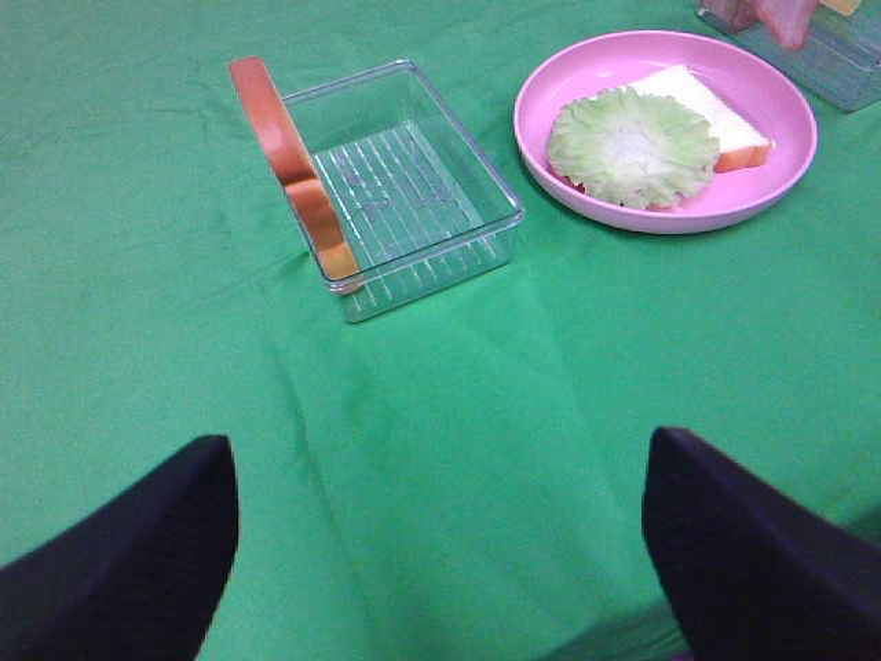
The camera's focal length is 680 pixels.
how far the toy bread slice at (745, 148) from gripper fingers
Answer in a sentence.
Right now, the toy bread slice at (745, 148) is 17.5 in from the gripper tips.

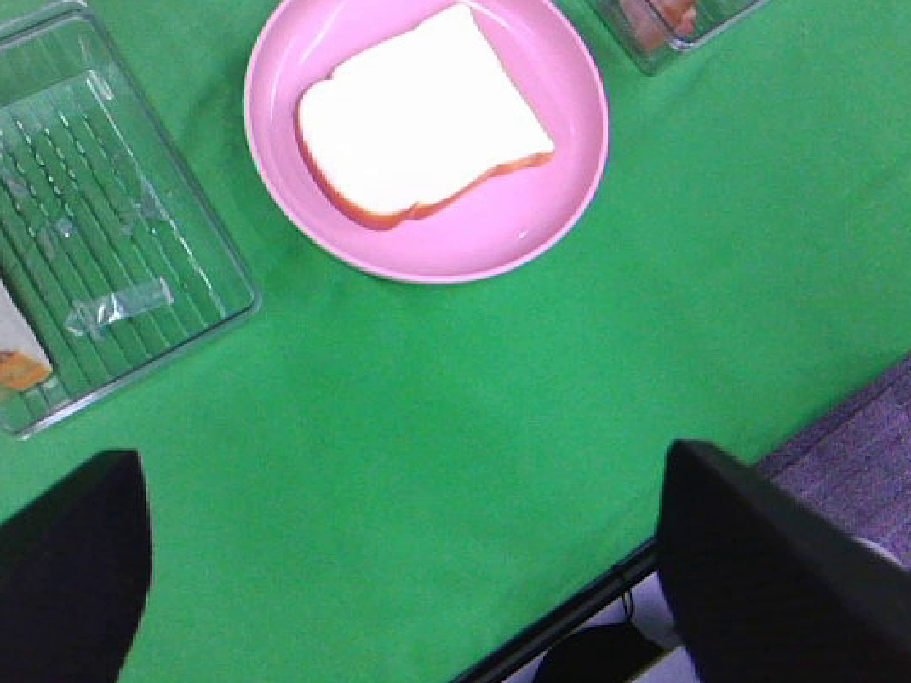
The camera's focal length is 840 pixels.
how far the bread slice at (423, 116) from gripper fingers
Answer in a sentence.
Right now, the bread slice at (423, 116) is 15.2 in from the gripper tips.

